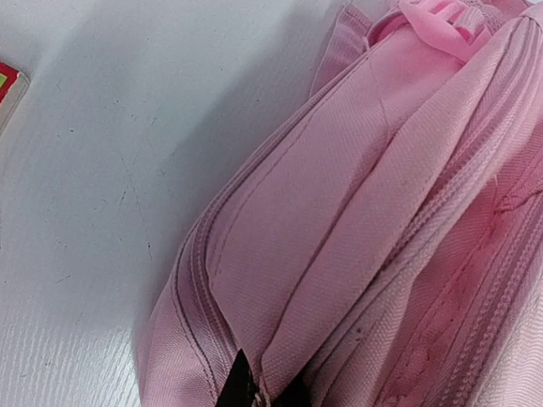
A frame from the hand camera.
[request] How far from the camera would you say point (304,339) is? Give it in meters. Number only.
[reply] 0.076
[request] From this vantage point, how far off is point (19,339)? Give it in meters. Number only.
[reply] 0.111
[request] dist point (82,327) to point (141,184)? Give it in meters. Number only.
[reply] 0.076
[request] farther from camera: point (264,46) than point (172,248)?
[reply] Yes
